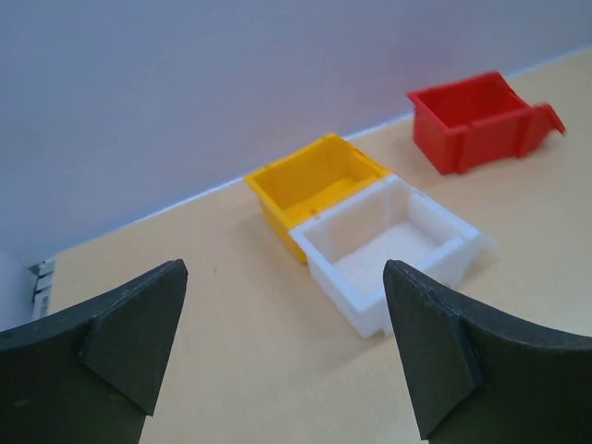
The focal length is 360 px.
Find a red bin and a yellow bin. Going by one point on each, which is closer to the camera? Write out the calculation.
Red bin: at (498, 124), depth ≈ 44.8 cm
Yellow bin: at (299, 185), depth ≈ 49.6 cm
Depths: 44.8 < 49.6
Closer: red bin
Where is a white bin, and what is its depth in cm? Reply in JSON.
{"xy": [389, 221], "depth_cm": 44.2}
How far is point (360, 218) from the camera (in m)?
0.411
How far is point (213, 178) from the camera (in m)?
0.576
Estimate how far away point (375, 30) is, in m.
0.520
